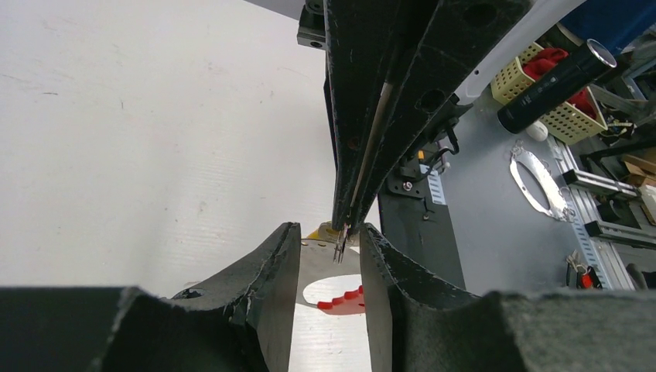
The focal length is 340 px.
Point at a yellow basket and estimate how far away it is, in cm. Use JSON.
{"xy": [570, 124], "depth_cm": 80.5}
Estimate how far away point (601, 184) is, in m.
0.783
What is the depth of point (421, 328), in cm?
4.6
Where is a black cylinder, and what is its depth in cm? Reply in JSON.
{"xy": [589, 62], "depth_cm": 60.5}
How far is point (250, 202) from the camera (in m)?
0.409
